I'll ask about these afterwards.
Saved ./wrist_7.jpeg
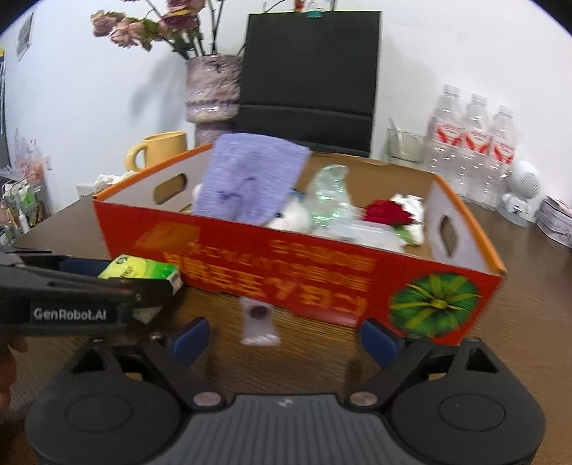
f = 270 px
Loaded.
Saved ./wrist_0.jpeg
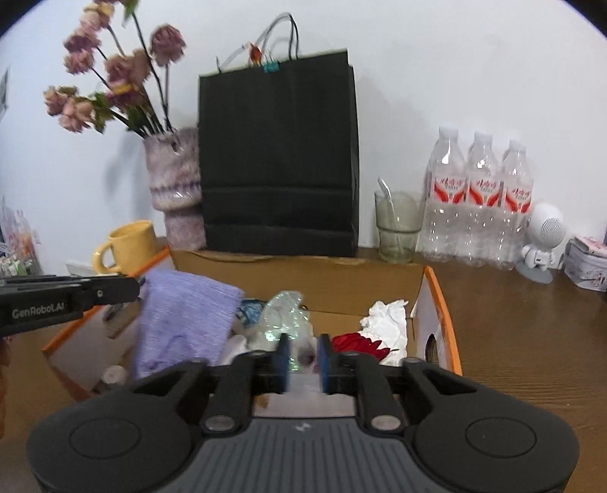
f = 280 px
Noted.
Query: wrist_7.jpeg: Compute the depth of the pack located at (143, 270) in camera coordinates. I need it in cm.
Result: 18.2 centimeters from the camera.
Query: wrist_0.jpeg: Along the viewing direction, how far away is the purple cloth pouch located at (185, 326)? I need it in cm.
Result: 19.7 centimeters or so.
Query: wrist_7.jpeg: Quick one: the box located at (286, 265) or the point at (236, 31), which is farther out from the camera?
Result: That's the point at (236, 31).
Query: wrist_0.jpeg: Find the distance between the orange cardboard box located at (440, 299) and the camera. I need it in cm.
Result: Around 22.3 centimeters.
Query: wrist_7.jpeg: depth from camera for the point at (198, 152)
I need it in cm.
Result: I'd estimate 33.9 centimeters.
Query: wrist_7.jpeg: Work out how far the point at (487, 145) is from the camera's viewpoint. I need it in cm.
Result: Its depth is about 36.9 centimeters.
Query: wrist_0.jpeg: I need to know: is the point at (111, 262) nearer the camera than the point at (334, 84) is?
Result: no
